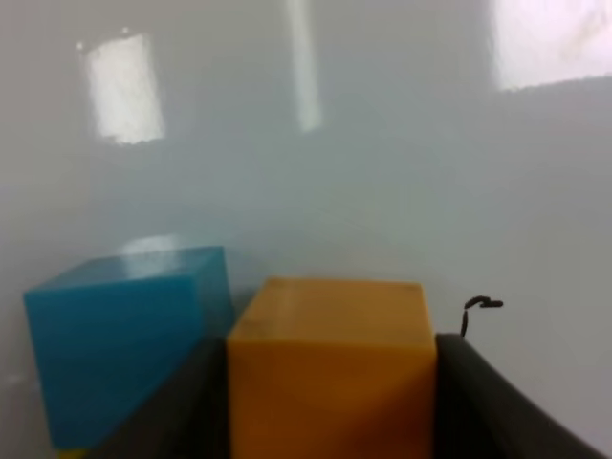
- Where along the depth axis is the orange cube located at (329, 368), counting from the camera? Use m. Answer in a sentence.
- The distance from the camera to the orange cube located at (329, 368) is 0.106 m.
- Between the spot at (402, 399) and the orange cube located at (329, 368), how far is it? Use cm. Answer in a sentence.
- The segment joining the orange cube located at (329, 368) and the spot at (402, 399) has a length of 1.5 cm.
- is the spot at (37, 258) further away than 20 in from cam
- no
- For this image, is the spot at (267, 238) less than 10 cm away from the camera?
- no
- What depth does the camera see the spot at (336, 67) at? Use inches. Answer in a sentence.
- The depth of the spot at (336, 67) is 6.6 in.
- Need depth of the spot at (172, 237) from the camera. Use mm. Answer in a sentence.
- The spot at (172, 237) lies at roughly 174 mm from the camera.
